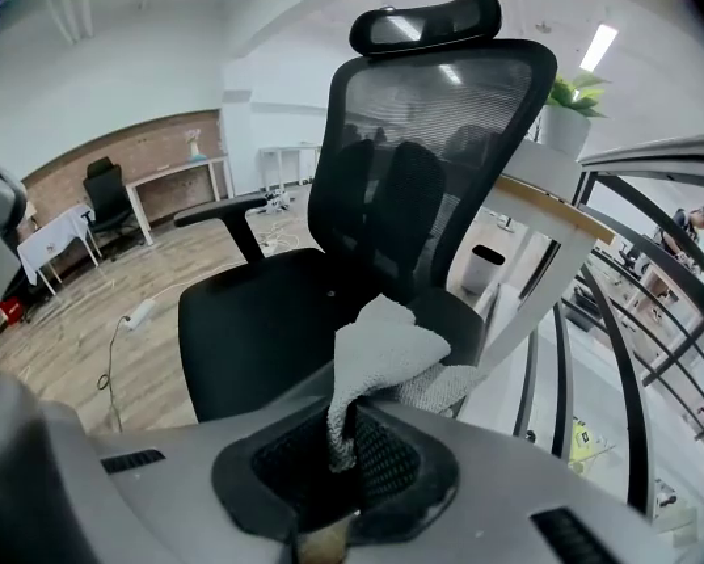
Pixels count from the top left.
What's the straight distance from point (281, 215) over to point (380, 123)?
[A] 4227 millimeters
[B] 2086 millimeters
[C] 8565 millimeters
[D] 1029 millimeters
B
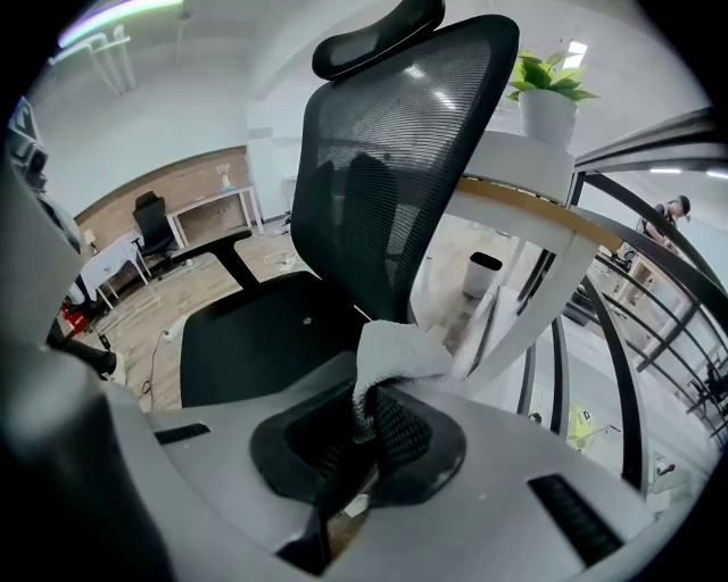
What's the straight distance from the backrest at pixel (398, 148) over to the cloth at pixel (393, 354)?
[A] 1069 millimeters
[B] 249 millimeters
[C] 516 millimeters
B
